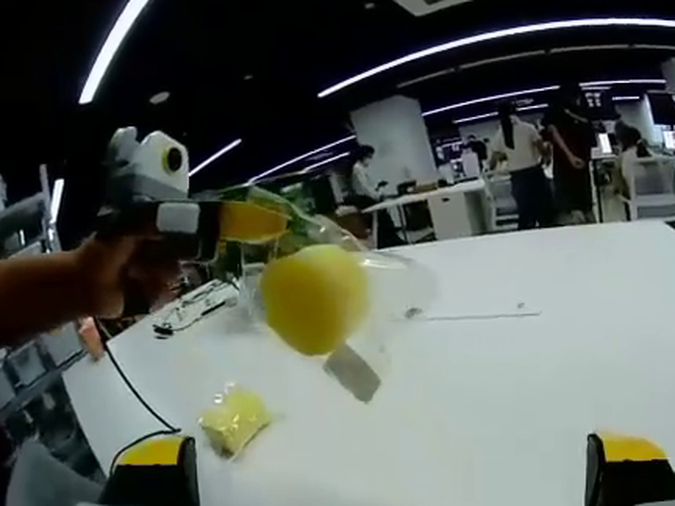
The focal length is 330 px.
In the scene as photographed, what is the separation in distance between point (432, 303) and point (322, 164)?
540.4 cm

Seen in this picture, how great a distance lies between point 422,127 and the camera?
5.230m

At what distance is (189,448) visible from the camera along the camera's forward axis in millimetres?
95

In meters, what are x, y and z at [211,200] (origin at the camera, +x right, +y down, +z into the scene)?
(-0.095, -0.041, 0.233)

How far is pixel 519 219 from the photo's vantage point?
2.452m

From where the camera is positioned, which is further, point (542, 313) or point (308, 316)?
point (542, 313)

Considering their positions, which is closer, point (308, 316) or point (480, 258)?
point (308, 316)

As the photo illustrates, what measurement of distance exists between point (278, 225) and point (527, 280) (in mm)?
574

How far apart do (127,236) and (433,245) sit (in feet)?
3.316

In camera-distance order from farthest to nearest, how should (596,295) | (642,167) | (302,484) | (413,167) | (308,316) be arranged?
(413,167) → (642,167) → (596,295) → (302,484) → (308,316)

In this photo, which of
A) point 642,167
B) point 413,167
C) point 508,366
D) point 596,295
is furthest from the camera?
point 413,167

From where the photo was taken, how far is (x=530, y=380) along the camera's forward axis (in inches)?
12.82

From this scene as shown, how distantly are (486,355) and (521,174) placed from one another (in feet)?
7.893

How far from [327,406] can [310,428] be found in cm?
4.6

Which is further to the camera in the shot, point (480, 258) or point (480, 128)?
point (480, 128)

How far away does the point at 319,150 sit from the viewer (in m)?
5.681

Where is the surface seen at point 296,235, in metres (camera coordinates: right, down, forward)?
(-0.029, -0.013, 0.228)

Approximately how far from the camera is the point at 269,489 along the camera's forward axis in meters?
0.291

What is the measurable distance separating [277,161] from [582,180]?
16.017 ft

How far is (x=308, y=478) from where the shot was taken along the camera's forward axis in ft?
0.969

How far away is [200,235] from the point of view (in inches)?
9.03

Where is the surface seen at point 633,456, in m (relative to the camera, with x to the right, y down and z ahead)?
(0.082, 0.056, 0.050)

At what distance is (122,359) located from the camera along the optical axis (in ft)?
3.246
